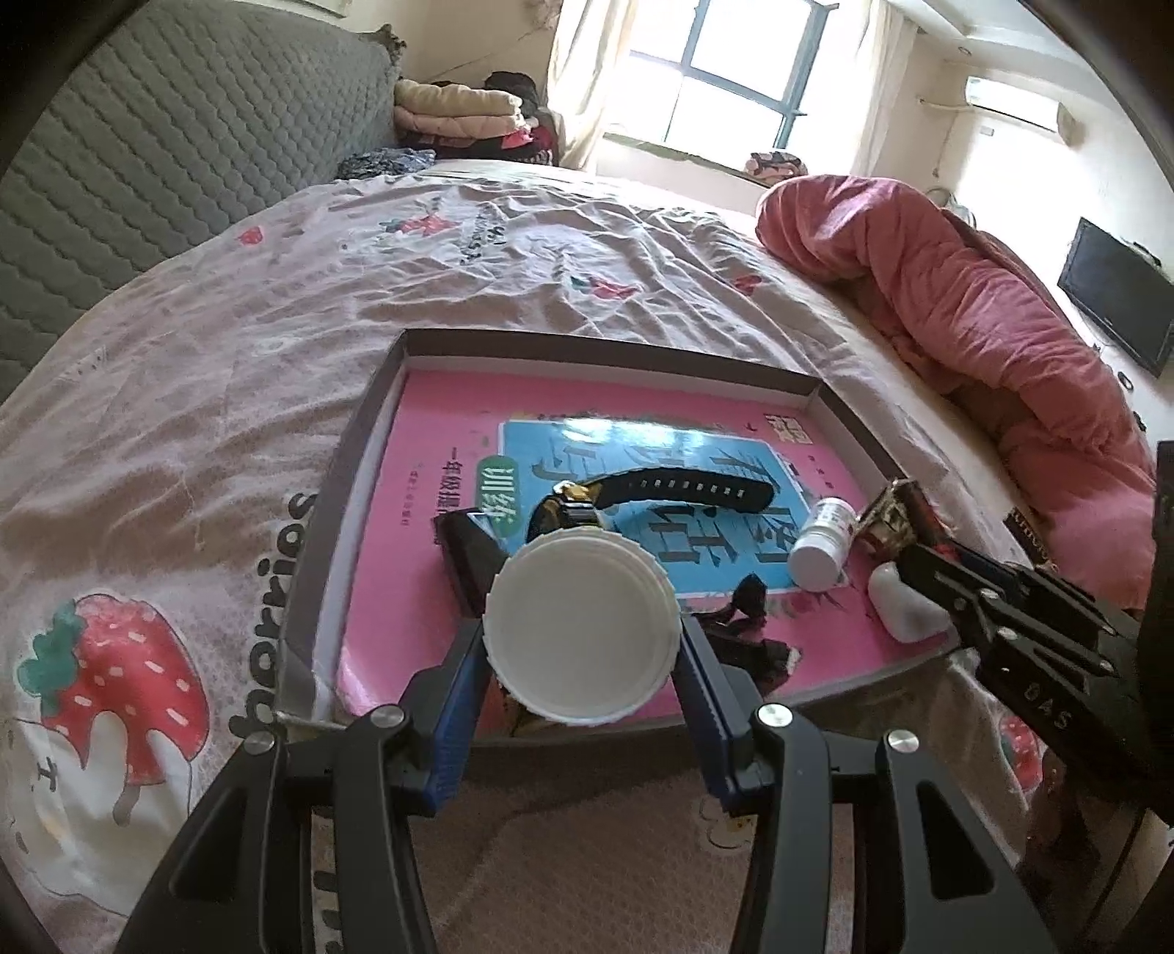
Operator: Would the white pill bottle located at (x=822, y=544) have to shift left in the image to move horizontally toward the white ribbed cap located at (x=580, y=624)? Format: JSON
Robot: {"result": "yes"}
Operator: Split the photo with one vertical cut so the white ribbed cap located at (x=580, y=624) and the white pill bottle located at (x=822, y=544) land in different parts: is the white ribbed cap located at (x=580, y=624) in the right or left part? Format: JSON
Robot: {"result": "left"}
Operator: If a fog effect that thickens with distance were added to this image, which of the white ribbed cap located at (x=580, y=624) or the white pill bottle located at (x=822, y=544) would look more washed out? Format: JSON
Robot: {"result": "the white pill bottle"}
